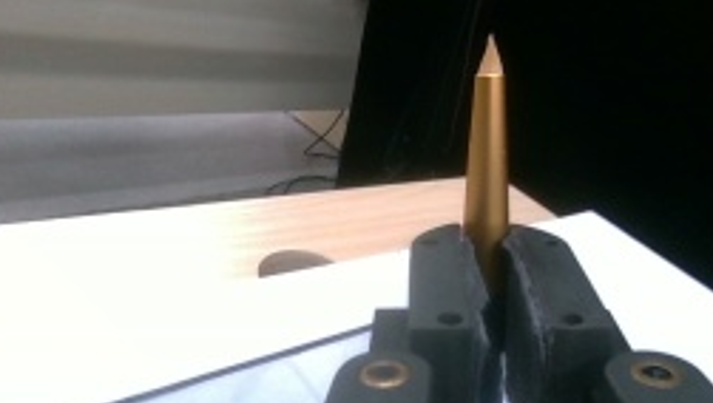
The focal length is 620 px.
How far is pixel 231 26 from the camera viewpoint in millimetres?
1509

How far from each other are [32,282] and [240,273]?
95 millimetres

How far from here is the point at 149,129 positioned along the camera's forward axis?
1970 mm

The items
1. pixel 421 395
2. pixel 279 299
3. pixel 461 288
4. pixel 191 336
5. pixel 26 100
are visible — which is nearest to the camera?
pixel 421 395

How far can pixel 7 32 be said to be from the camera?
49.40 inches

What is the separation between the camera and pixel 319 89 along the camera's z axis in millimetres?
1749

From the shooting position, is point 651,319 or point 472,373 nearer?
point 472,373

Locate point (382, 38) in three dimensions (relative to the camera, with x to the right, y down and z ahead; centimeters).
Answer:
(5.5, -32.5, 125.4)

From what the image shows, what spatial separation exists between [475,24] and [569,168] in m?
0.36

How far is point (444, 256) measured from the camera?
96mm

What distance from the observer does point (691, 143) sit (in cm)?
100.4

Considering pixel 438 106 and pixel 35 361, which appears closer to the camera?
pixel 35 361

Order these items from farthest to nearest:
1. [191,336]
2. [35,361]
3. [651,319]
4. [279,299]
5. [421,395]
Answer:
[651,319], [279,299], [191,336], [35,361], [421,395]

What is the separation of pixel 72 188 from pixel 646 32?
4.427 feet

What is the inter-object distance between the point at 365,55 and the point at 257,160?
31.14 inches

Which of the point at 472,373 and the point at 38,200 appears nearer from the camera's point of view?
the point at 472,373

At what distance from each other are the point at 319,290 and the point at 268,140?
5.991 ft

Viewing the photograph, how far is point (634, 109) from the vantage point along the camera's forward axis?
3.549 ft

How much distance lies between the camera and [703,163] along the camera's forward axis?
0.99 metres

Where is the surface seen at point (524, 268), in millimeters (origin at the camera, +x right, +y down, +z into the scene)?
(25, 10, 90)

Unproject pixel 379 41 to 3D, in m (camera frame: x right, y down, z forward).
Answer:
(0.049, -0.319, 1.256)

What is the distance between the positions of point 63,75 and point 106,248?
1152 mm

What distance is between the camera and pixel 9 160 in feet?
5.39
